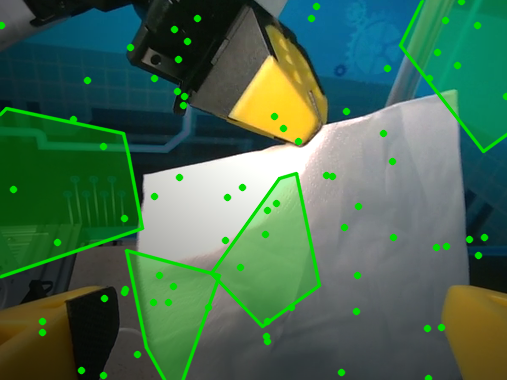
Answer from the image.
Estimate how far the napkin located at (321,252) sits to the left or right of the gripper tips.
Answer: Probably 2.4 cm right.
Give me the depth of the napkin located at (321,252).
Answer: Roughly 17.0 cm from the viewpoint.
